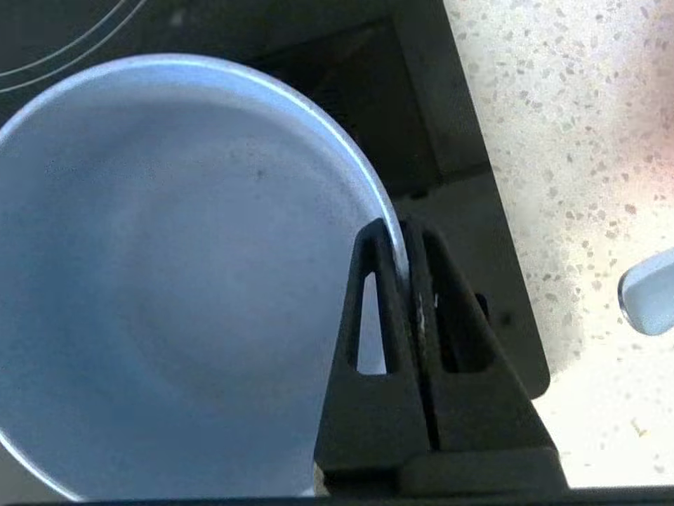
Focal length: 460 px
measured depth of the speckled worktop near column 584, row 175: 160 mm.
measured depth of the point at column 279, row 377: 178 mm.
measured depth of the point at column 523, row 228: 163 mm.
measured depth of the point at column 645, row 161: 158 mm.
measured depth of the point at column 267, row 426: 169 mm.
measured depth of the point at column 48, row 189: 156 mm.
